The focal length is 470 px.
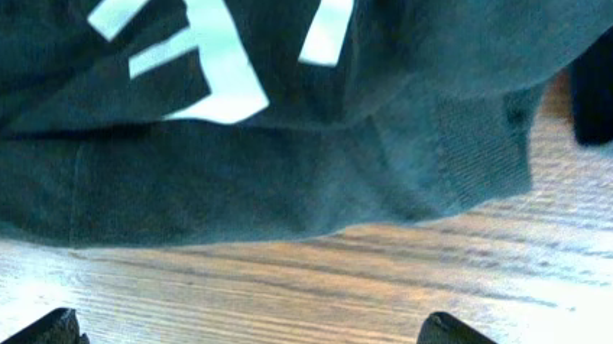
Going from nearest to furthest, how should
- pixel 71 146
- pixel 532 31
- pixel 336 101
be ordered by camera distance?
pixel 532 31, pixel 336 101, pixel 71 146

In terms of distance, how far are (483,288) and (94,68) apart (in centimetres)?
16.2

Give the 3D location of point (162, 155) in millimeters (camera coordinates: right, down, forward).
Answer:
(-52, -6, 164)

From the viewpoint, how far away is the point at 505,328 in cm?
16.8

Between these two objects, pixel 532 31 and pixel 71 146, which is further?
pixel 71 146

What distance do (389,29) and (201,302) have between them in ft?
0.43

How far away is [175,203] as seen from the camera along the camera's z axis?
16.3 centimetres

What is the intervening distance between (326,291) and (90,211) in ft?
0.31

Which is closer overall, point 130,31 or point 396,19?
point 396,19

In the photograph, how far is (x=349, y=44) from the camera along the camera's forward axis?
5.57 inches

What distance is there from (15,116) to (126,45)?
53 mm

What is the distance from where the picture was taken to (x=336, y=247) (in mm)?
177

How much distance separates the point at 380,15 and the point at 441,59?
0.02 meters

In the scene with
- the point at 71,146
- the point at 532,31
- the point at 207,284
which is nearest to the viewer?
the point at 532,31

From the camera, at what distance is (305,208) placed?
156 millimetres

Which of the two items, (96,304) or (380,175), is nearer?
(380,175)

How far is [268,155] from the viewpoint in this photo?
158mm

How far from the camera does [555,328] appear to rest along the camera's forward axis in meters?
0.17

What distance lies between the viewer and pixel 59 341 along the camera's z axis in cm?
8.0

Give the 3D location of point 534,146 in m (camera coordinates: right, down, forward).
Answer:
(0.071, -0.008, 0.157)

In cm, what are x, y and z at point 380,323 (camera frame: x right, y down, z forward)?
(2.7, 5.6, 17.8)

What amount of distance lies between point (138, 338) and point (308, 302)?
0.271ft

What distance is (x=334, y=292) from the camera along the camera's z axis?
0.589ft
